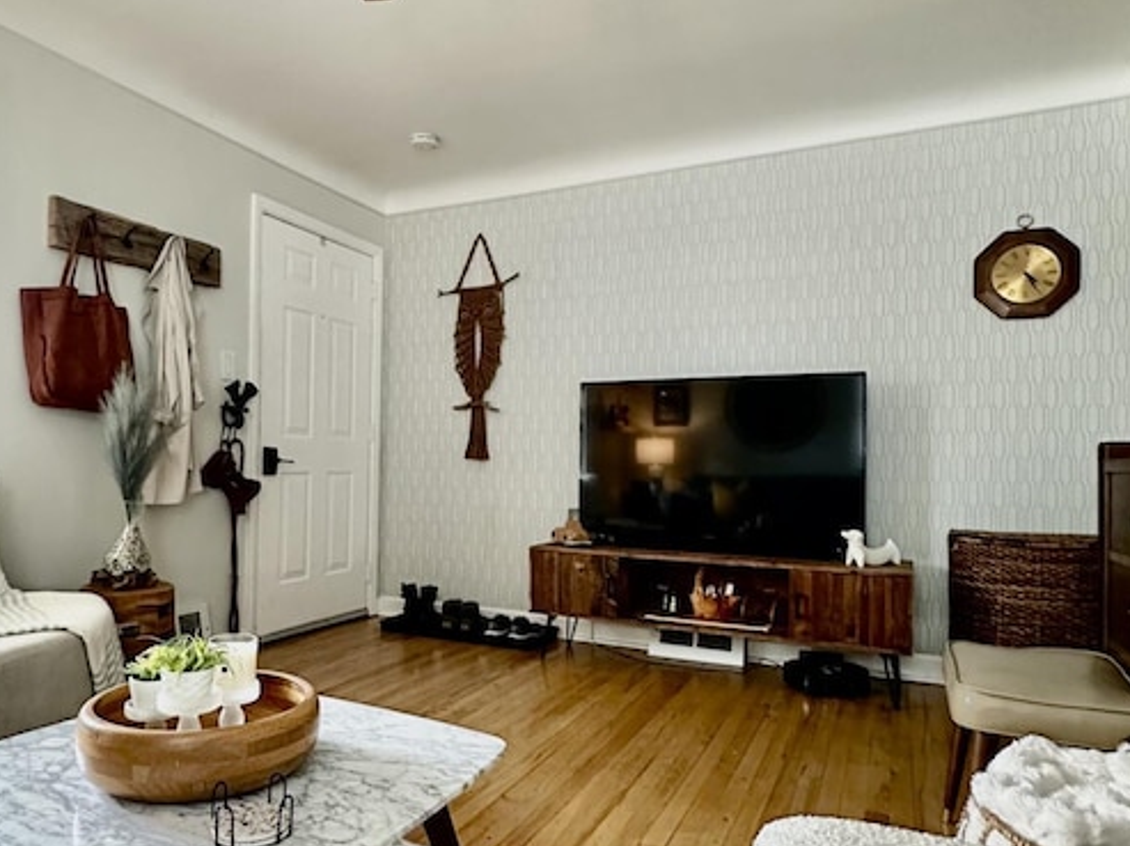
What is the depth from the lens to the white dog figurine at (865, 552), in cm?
339.1
